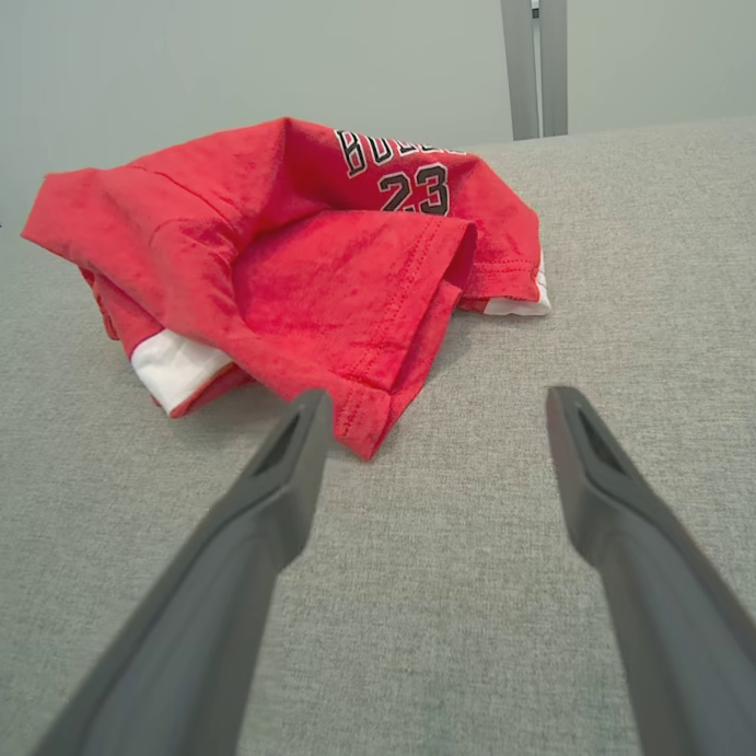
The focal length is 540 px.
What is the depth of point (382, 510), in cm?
20.7
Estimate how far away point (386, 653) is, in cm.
17.7
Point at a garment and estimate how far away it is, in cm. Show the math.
Position in the image: (285, 245)
Edge pixels: (25, 227), (451, 312)
Apparent size = sqrt((451 - 25)^2 + (312 - 227)^2) = 434 px
Physical size: about 19.6 cm
Distance from the camera = focal length * physical size / apparent size = 540 * 19.6 / 434 = 24.4 cm
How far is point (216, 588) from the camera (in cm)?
6.5
